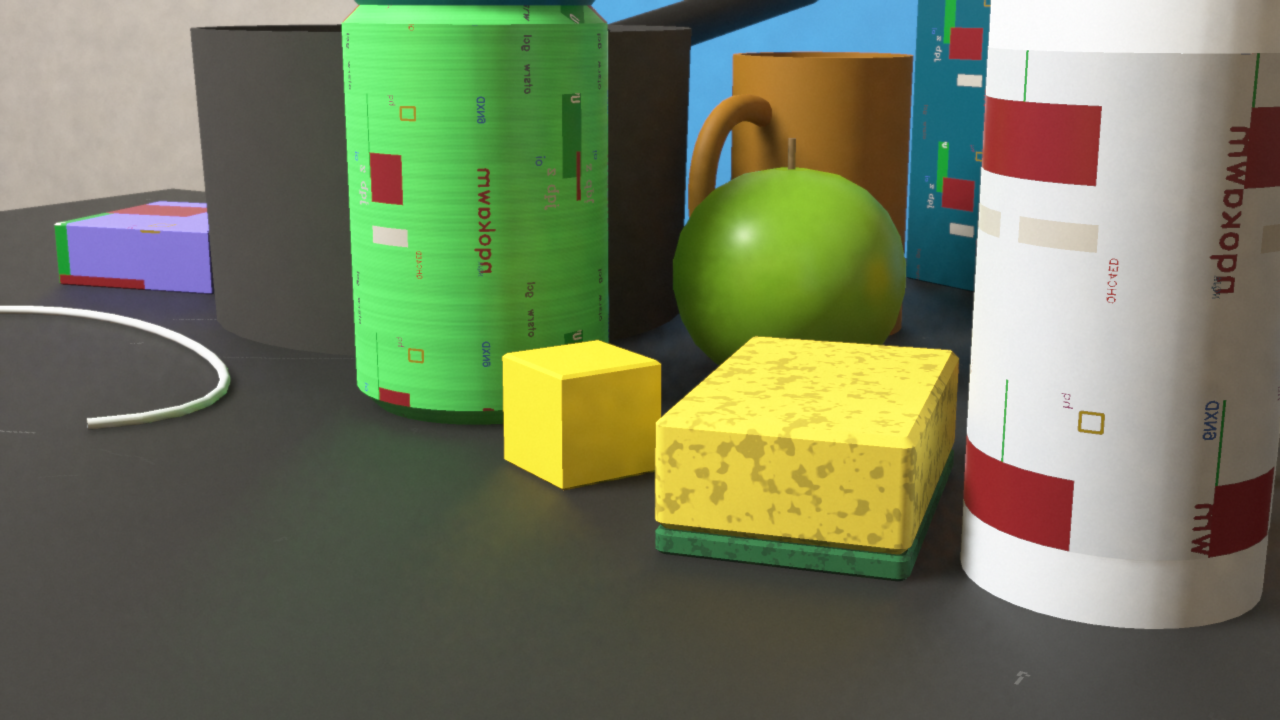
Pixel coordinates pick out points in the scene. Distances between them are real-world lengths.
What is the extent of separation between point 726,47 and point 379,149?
0.663 meters

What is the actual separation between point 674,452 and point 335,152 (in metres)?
0.236

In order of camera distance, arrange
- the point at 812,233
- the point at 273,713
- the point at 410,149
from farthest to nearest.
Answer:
the point at 812,233 → the point at 410,149 → the point at 273,713

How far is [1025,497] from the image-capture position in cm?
31.3

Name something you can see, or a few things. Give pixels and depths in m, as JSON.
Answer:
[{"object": "sponge", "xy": [809, 457], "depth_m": 0.331}]

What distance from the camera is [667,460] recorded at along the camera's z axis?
0.342 m

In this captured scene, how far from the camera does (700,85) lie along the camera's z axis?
1.084 m

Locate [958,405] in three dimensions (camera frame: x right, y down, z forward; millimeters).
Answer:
(102, 15, 478)

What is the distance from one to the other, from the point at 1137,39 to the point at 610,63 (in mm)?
281

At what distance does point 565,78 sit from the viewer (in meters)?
0.436

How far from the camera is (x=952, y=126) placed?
66.0cm

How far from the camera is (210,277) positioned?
25.66 inches

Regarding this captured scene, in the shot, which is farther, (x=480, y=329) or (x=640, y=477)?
(x=480, y=329)

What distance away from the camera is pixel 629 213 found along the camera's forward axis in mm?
561

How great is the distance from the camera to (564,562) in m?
0.343

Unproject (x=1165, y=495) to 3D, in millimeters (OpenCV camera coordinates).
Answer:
(106, 27, 301)

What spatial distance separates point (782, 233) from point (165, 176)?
3.261 meters

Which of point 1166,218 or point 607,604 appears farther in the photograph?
point 607,604
